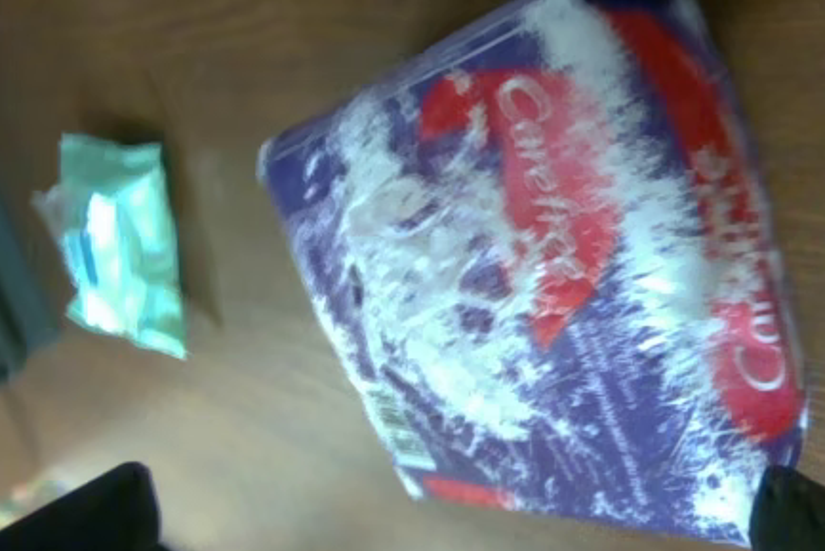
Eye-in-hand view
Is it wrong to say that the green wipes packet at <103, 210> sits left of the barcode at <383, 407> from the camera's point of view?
no

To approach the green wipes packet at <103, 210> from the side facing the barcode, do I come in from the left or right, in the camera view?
right

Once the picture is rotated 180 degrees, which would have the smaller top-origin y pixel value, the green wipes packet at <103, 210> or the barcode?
the barcode

